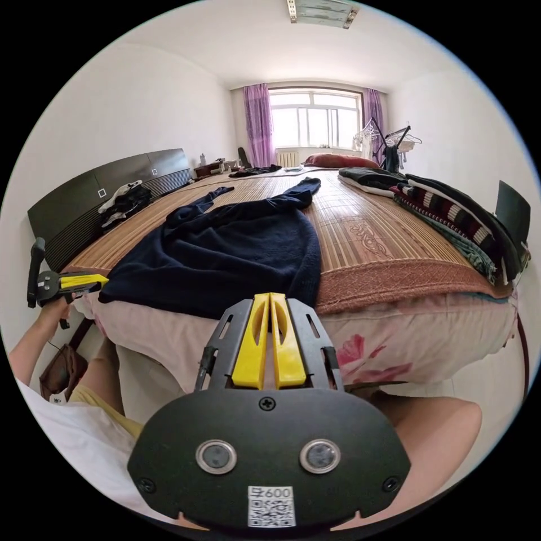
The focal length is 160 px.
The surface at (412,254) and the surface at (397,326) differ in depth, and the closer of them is the surface at (397,326).
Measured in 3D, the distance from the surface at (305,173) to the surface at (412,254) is 1043 millimeters.
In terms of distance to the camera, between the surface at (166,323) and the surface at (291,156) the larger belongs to the surface at (291,156).
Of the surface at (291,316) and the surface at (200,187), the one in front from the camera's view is the surface at (291,316).
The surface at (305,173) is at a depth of 974 millimeters.
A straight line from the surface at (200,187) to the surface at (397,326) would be 1457 millimeters long.
